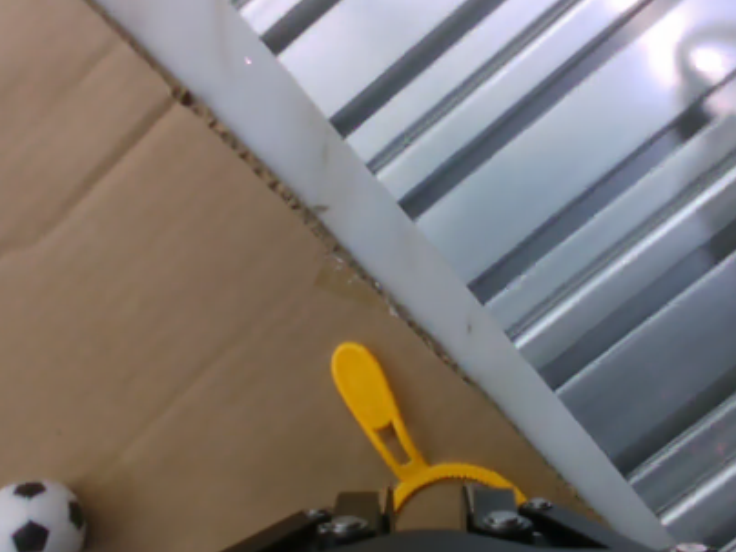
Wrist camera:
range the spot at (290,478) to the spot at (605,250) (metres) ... 0.138
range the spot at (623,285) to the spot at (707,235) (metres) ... 0.033
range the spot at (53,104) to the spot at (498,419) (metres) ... 0.198
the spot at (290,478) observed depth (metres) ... 0.298
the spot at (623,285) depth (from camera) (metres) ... 0.282
